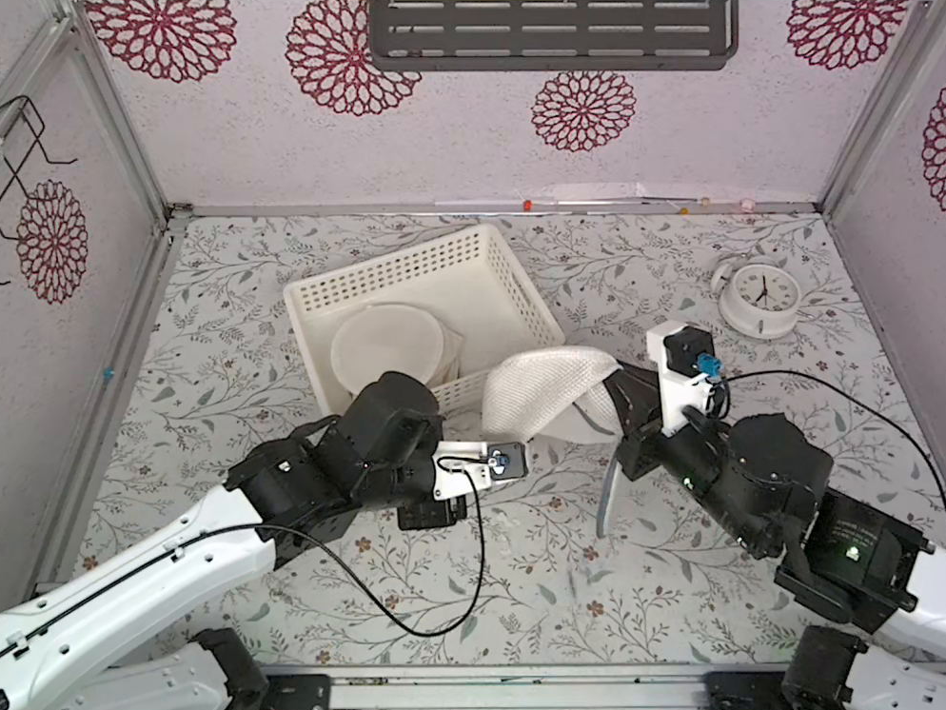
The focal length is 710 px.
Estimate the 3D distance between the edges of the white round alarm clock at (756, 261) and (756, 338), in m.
0.126
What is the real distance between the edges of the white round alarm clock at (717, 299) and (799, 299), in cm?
11.7
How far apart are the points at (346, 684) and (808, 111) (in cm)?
106.0
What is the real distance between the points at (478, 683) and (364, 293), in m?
0.553
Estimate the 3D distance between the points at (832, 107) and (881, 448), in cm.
54.0
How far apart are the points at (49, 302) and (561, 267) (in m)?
0.753
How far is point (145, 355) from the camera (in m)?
1.055
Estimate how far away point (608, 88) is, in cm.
112.8
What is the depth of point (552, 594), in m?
0.834
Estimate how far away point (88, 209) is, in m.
1.062
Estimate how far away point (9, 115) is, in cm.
82.6
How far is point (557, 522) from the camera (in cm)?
89.2
